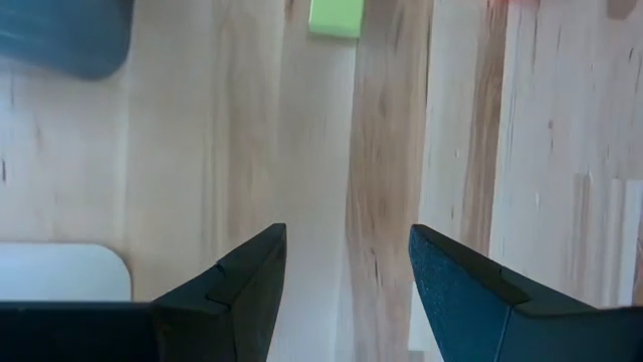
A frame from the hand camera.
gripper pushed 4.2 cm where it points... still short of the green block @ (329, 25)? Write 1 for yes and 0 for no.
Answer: 1
